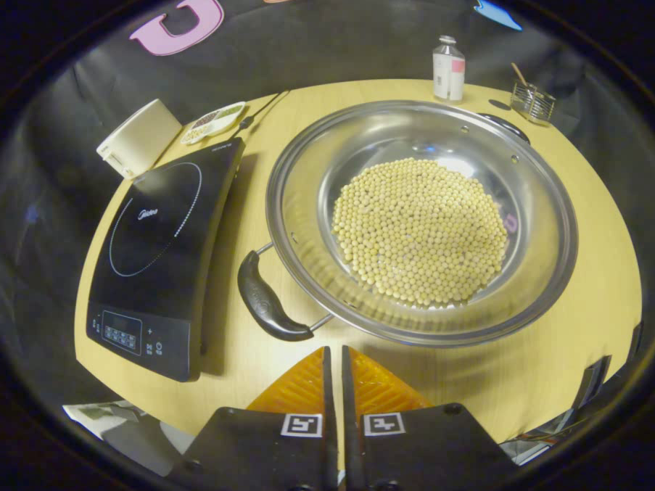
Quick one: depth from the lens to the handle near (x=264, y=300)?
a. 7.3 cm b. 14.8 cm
b. 14.8 cm

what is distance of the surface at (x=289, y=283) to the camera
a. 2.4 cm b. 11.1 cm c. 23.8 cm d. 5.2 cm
c. 23.8 cm

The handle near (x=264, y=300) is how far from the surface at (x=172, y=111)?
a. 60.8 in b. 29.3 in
b. 29.3 in

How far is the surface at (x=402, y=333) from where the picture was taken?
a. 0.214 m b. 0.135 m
b. 0.135 m

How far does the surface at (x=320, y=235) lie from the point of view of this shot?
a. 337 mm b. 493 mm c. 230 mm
c. 230 mm

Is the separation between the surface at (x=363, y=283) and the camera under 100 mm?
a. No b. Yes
a. No

